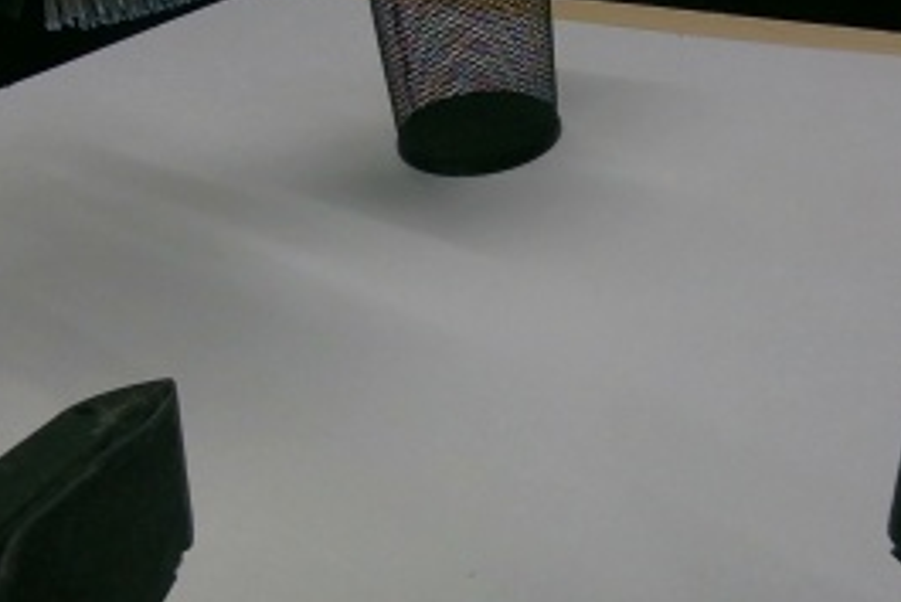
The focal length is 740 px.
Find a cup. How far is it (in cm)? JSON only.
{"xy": [460, 1], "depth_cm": 29.4}
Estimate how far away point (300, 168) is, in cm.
37.5
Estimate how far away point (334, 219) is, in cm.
33.3
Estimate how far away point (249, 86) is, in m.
0.468
